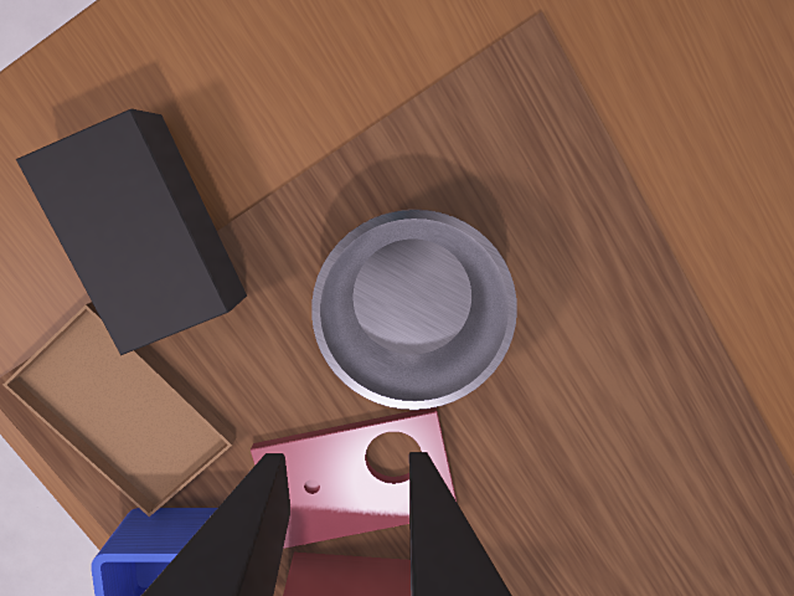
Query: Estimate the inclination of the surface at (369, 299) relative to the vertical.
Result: 90°
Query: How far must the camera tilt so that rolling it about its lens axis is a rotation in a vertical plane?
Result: 77°
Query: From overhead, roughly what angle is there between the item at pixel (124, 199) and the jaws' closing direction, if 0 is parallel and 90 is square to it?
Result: 69°
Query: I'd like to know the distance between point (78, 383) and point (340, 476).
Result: 6 in
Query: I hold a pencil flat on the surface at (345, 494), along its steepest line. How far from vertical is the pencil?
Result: 90°
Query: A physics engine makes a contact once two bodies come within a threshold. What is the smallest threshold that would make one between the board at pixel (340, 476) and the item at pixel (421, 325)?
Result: 1 in
